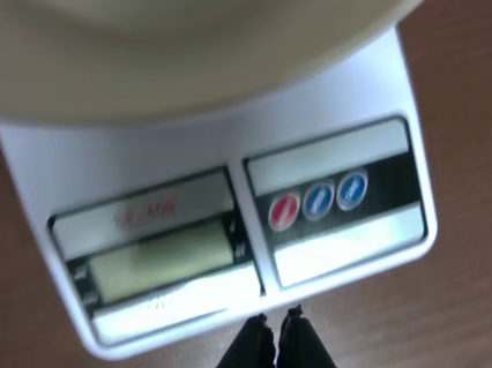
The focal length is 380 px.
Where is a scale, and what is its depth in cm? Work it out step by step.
Position in the image: (211, 215)
Edges: (38, 244), (424, 156)
Size in pixels = sqrt((424 - 38)**2 + (244 - 156)**2) = 396 px
Actual size ~ 15.1 cm
Distance = focal length * actual size / size in pixels = 380 * 15.1 / 396 = 14.5 cm
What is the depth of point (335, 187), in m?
0.15
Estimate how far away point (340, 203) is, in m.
0.15
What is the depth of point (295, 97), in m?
0.14
